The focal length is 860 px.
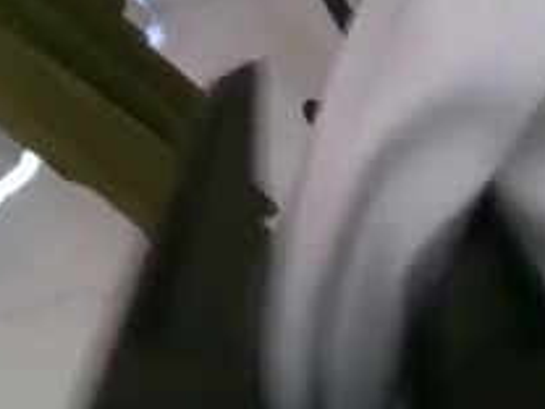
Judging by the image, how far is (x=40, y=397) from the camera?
4.503ft

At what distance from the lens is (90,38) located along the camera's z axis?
27.28 inches

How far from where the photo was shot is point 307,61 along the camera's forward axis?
4.825ft

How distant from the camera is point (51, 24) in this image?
66.0cm

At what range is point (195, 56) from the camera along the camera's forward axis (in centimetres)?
157.6

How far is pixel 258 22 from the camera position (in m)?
1.564
